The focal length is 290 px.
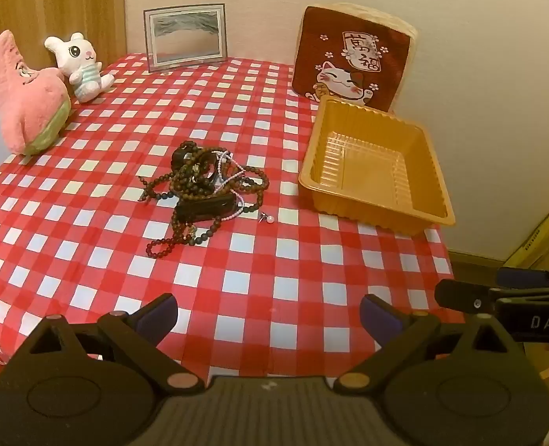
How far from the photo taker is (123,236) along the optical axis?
1.040ft

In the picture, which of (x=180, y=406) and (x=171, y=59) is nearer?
(x=180, y=406)

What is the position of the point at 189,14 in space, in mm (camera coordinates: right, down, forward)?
(-209, -521, 572)

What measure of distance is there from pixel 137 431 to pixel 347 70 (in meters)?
0.621

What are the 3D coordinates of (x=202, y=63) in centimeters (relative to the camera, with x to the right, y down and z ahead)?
(-18.8, -42.0, 67.3)

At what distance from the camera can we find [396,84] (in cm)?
48.9

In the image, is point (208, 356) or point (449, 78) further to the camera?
point (449, 78)

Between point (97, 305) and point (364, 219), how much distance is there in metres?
0.338

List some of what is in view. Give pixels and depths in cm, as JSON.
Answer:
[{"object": "empty tray", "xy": [375, 172], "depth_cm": 46.1}, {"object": "loose pearl earring", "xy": [270, 219], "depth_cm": 36.1}, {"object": "worktop", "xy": [80, 251], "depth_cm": 29.1}]

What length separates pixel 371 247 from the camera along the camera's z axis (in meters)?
0.358

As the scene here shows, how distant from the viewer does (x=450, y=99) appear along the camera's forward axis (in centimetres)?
74.4

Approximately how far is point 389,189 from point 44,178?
0.552 metres

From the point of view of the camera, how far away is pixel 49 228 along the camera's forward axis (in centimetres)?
30.2

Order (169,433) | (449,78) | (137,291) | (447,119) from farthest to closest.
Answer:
(447,119), (449,78), (137,291), (169,433)

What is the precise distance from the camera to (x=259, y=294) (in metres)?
0.297

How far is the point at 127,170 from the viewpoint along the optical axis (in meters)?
0.394

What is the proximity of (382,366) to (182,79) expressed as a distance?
0.704 meters

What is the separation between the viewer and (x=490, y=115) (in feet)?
2.444
